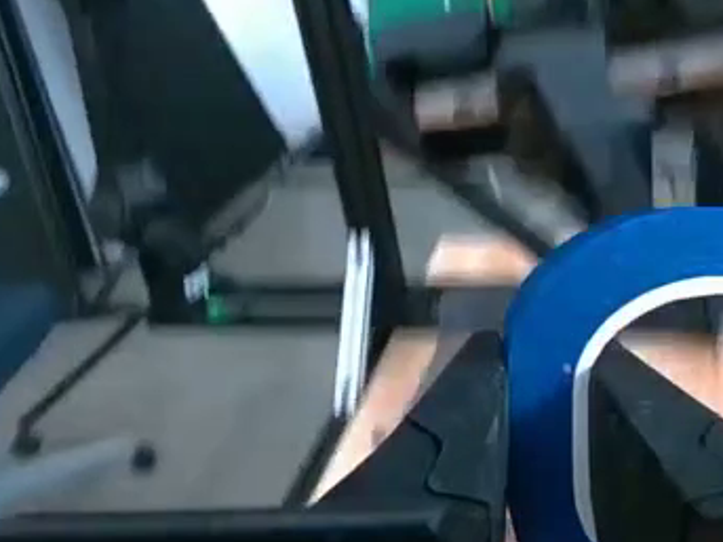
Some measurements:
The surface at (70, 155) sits 2.720 metres from the camera.
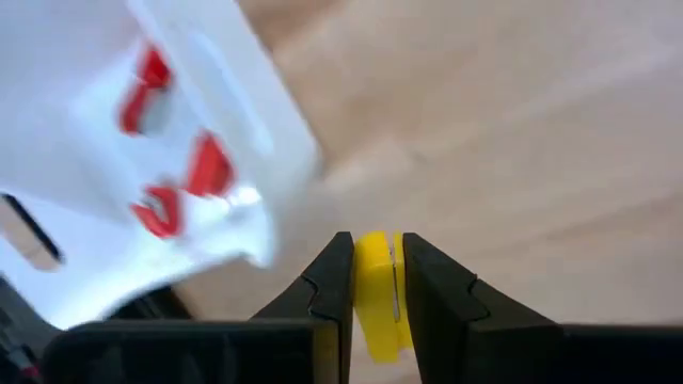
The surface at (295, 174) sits 0.186 metres from the camera.
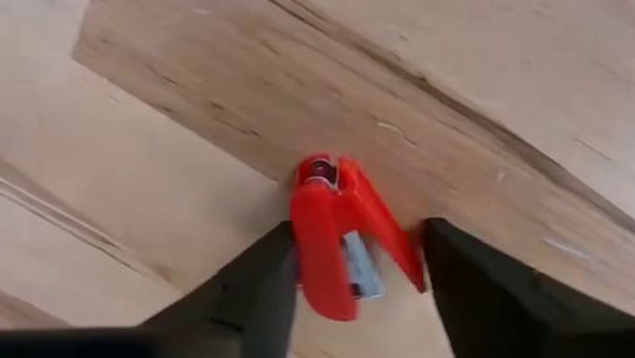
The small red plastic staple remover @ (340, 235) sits 0.089 metres from the camera.
